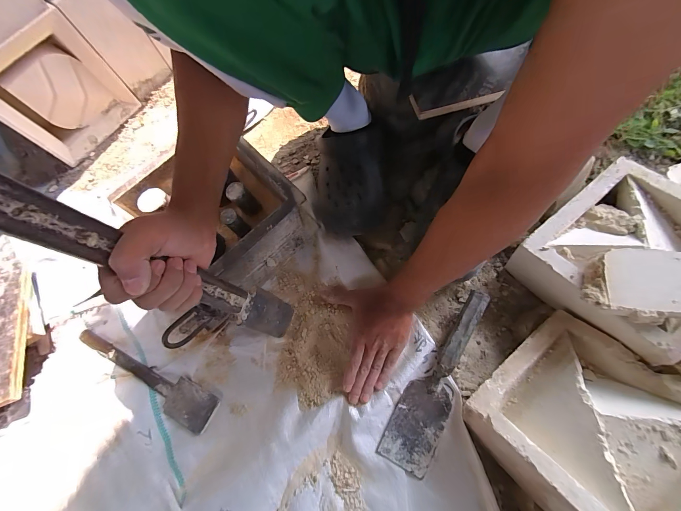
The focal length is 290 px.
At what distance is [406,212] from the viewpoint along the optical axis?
52.2cm

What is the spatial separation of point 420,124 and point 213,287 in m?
0.46

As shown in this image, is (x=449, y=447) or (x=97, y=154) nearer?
(x=449, y=447)

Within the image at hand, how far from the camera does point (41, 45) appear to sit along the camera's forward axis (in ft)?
1.68

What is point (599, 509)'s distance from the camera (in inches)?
10.69

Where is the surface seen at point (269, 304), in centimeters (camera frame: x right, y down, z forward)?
(-9.9, 6.8, 40.6)

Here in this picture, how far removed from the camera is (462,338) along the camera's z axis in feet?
1.35

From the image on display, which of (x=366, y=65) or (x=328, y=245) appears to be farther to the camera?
(x=328, y=245)

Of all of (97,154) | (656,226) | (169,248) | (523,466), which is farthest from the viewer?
(97,154)

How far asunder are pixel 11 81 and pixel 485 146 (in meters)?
0.76

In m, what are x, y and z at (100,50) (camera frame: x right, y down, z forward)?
(-0.460, -0.392, 0.559)

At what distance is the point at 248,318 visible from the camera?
0.37 meters

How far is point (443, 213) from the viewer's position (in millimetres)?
301

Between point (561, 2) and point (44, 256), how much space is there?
0.79 meters

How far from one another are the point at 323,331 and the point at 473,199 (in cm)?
31.5

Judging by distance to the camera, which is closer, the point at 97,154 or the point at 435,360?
the point at 435,360

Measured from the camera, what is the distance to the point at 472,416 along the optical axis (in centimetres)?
36.2

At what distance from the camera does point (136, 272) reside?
216 millimetres

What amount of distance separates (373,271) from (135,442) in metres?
0.44

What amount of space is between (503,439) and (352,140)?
0.46 m

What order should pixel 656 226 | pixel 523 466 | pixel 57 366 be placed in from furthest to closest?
pixel 57 366, pixel 656 226, pixel 523 466

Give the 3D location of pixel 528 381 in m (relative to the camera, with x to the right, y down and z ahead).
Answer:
(0.251, 0.168, 0.390)

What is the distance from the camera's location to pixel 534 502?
13.88 inches
